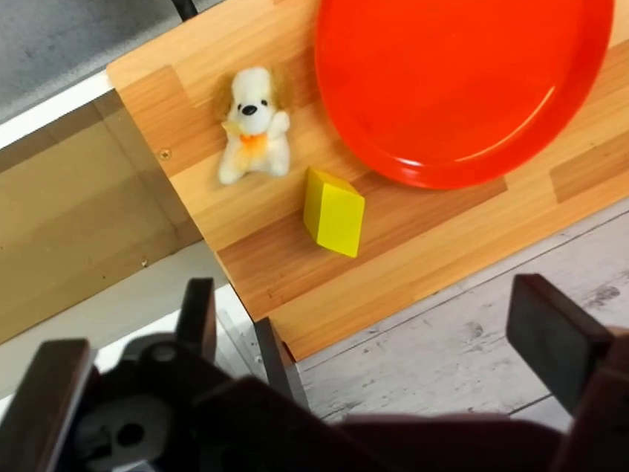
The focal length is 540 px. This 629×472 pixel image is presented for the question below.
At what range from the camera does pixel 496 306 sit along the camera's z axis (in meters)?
0.36

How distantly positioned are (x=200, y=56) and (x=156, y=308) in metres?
0.20

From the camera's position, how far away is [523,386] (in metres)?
0.31

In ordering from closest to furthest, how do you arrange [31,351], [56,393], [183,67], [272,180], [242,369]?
[56,393], [183,67], [272,180], [242,369], [31,351]

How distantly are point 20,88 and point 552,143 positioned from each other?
783 millimetres

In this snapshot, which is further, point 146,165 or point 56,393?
point 146,165

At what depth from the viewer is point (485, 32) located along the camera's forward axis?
332 mm

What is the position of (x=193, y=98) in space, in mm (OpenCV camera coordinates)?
(-74, -84, 328)

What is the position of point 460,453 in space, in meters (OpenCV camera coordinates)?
(0.023, 0.034, 0.087)

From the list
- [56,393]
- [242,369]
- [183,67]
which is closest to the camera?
[56,393]

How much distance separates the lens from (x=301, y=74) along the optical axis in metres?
0.33

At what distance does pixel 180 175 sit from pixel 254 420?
279 millimetres

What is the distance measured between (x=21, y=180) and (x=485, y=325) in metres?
0.35

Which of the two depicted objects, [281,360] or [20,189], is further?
[20,189]

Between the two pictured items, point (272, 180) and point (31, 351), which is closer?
point (272, 180)

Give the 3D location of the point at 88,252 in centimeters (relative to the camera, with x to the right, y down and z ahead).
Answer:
(-19.3, 1.4, 45.1)

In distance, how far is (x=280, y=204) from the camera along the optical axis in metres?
0.36

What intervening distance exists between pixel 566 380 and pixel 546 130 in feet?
0.83

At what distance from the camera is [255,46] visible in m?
0.32

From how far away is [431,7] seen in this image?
1.061ft

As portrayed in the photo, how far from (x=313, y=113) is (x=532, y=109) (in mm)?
137

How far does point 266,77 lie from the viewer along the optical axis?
309 millimetres

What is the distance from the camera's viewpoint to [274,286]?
37.7cm
